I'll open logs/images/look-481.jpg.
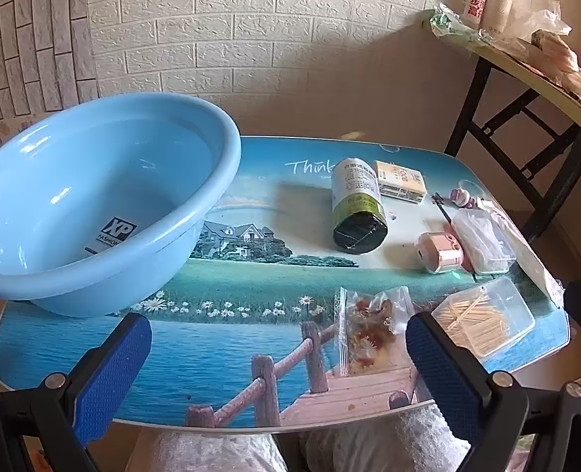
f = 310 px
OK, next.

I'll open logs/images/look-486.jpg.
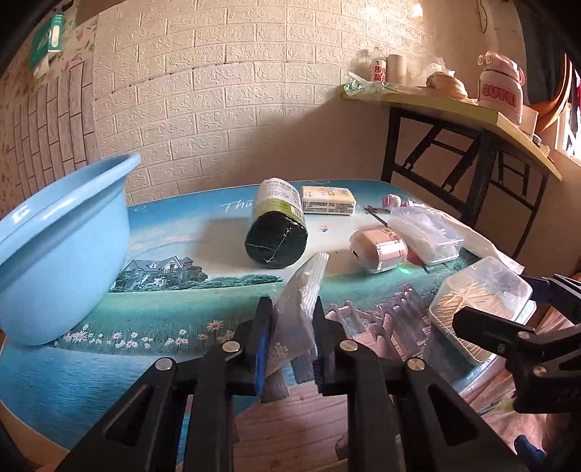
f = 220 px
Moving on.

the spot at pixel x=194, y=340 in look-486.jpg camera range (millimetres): 119
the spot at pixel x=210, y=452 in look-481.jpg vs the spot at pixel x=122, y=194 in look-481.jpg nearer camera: spot at pixel x=210, y=452 in look-481.jpg
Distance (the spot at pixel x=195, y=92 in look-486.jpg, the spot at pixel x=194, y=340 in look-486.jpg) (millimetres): 729
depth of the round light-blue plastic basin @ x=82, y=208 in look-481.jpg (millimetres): 266
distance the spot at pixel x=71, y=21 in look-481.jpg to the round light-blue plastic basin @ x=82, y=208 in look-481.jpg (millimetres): 692
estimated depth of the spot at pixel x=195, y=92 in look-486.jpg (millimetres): 539
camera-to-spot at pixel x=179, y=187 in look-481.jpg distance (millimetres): 279
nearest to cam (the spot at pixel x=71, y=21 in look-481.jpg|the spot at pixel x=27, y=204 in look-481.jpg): spot at pixel x=27, y=204 in look-481.jpg
